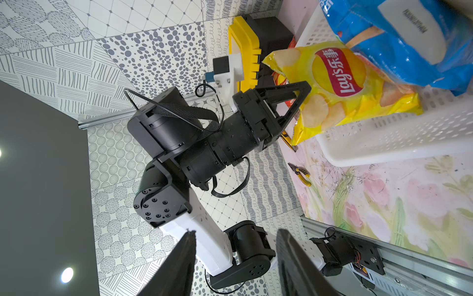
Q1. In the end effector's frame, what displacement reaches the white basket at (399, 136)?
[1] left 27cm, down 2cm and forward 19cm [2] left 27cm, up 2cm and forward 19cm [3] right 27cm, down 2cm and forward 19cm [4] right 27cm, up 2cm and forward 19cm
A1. 3

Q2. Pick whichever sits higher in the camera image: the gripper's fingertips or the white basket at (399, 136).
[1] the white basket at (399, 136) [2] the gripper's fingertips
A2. 1

